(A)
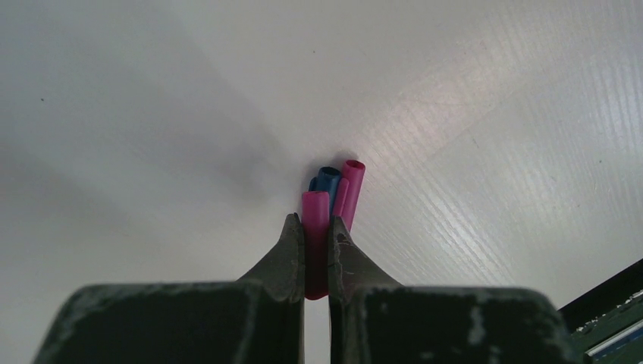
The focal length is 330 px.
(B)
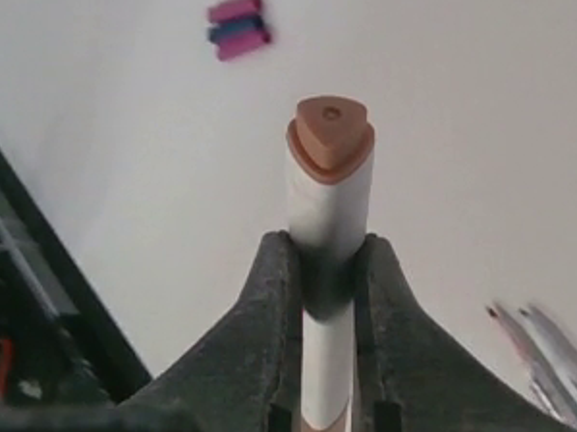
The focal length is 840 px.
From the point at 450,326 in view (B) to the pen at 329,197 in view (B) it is 13 inches.
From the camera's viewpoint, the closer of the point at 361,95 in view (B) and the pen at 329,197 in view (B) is the pen at 329,197 in view (B).
